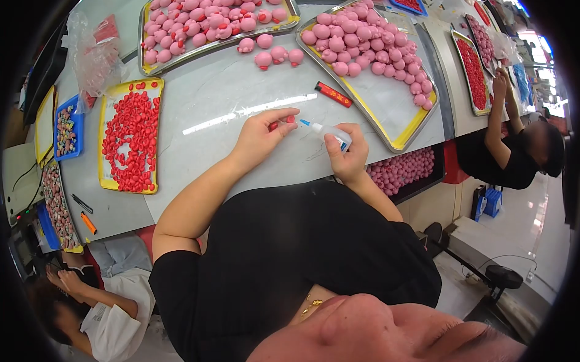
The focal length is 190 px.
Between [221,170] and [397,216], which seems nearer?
[221,170]

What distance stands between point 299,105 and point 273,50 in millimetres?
124

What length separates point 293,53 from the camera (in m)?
0.294

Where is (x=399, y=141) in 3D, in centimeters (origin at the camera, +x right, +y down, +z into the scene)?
(25.4, -9.1, 37.8)

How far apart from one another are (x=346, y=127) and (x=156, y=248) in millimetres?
381

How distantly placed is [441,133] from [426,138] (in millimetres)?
77

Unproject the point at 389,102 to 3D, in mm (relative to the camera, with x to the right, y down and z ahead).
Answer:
(226, -178, 357)

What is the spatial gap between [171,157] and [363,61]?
43.9 centimetres

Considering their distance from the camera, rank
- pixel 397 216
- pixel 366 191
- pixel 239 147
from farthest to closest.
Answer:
pixel 397 216 → pixel 366 191 → pixel 239 147

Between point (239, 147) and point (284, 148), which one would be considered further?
point (284, 148)

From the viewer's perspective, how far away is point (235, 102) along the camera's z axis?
32.1 centimetres

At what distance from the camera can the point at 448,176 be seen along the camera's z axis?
91.9cm

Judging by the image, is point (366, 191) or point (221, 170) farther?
point (366, 191)

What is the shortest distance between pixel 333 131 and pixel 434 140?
14.41 inches

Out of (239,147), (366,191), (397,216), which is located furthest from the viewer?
(397,216)

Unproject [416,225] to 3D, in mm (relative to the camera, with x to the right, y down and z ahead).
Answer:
(1288, 455, 1570)

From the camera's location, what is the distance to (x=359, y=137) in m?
0.267

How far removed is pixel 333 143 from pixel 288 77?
169mm

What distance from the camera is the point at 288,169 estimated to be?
14.49 inches

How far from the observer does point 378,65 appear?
1.038ft

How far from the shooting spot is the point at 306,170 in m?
0.376

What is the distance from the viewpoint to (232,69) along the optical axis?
12.07 inches

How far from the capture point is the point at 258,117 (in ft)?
0.904
